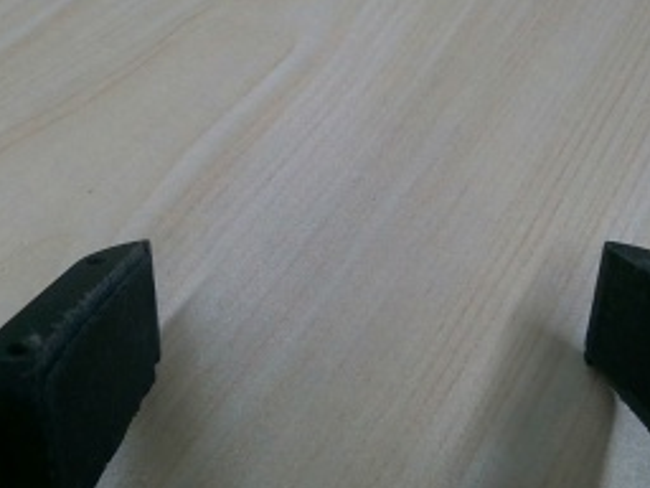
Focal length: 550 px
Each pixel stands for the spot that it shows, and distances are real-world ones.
Find the distance between the spot at pixel (412, 263) and the spot at pixel (316, 85). A rough figure will do. 5 centimeters
Find the distance between the spot at pixel (625, 440) and the spot at pixel (346, 484). A rough figure will do. 5 centimeters
Find the distance between the spot at pixel (145, 268) and the spot at pixel (491, 118). A rough figure will do. 9 centimeters
distance camera the spot at pixel (445, 3)
A rough figure will do. 15 centimeters
